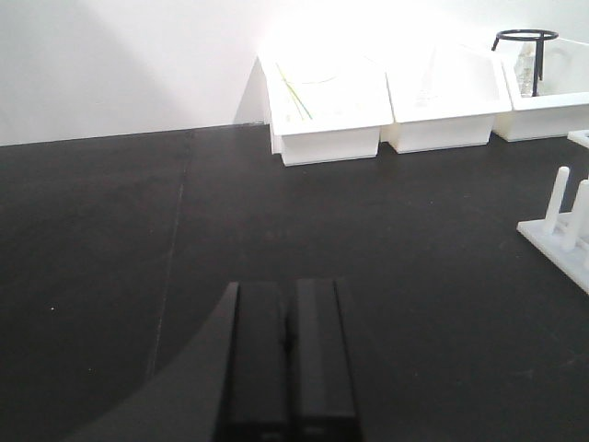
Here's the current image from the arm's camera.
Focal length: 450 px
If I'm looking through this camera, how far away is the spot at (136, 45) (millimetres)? About 717 mm from the camera.
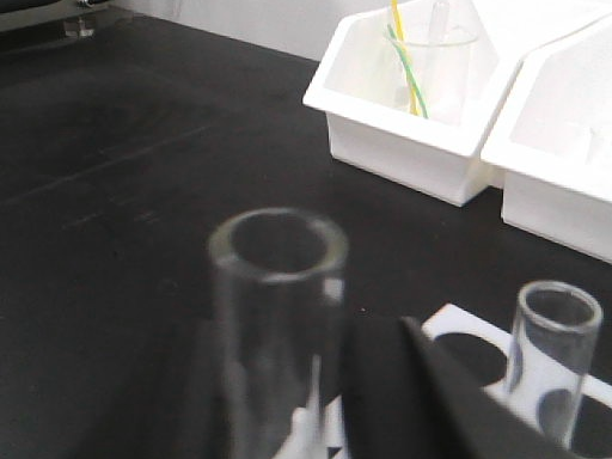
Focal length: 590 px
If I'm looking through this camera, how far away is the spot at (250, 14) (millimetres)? About 840 mm from the camera.
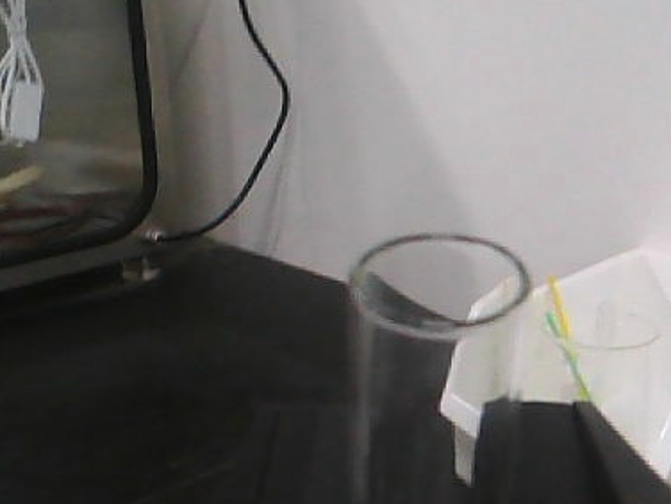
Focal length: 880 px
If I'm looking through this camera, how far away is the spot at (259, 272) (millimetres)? About 1055 mm from the camera.
